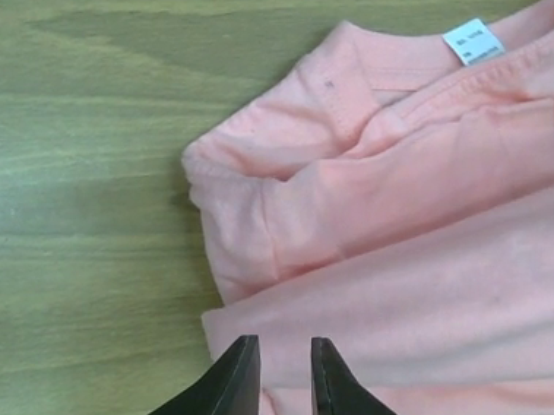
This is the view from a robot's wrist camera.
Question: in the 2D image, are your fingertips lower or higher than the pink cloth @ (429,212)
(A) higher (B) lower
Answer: B

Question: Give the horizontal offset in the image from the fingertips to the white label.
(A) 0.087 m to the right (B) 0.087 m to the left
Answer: A

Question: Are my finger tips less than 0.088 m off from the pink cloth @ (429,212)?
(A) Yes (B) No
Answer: B

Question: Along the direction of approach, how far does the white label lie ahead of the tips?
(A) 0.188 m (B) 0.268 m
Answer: A

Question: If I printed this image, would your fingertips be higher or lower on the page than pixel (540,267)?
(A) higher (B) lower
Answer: B

